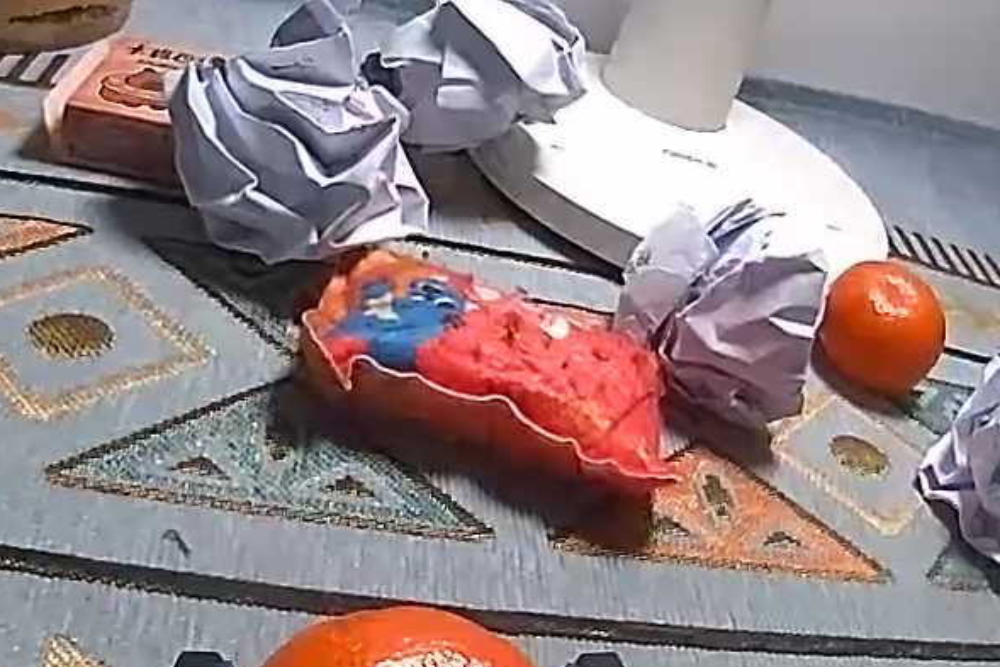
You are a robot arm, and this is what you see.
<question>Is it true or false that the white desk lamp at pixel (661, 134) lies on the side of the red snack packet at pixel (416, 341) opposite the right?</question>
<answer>false</answer>
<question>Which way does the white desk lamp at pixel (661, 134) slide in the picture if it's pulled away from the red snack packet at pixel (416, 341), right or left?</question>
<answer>right</answer>
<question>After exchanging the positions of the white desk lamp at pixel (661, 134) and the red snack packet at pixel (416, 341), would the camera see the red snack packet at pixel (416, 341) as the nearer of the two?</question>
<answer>no</answer>
